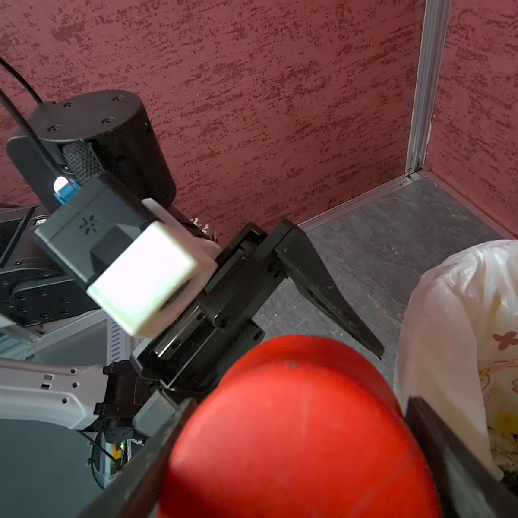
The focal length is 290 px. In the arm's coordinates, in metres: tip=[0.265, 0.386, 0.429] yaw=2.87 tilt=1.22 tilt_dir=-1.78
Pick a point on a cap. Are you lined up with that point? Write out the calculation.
Cap: pixel (301, 439)
Going straight down, the gripper lands at: (300, 419)
Gap right in the picture ≈ 0.005 m
Gap up in the picture ≈ -0.012 m
Picture right, in the arm's axes = (cos(yaw), sin(yaw)) = (cos(2.87), sin(2.87)) = (-0.963, 0.268)
Picture up, in the arm's axes = (-sin(yaw), cos(yaw)) = (-0.268, -0.963)
Move = gap right × picture right + gap up × picture up = 0.005 × (-0.963, 0.268) + (-0.012) × (-0.268, -0.963) = (-0.002, 0.013) m
Target = tip + move = (0.265, 0.386) + (-0.002, 0.013) = (0.263, 0.399) m
Distance to move = √((-0.002)² + 0.013²) = 0.013 m
Lined up (within 0.02 m)? 0.013 < 0.02, so yes
